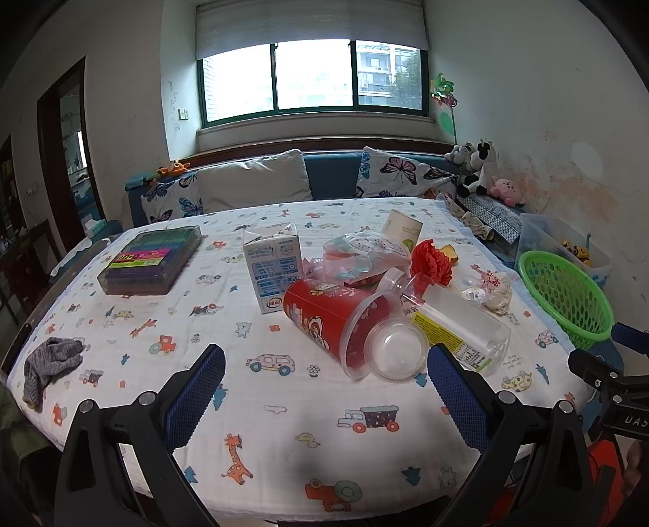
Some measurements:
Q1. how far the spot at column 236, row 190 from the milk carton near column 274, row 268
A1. 42.3 inches.

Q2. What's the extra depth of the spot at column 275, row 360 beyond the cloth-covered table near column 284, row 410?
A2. 2.0 inches.

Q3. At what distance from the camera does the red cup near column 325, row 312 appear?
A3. 9.1 inches.

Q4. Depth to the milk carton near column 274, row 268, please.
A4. 11.3 inches.

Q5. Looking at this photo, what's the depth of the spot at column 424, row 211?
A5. 24.3 inches.

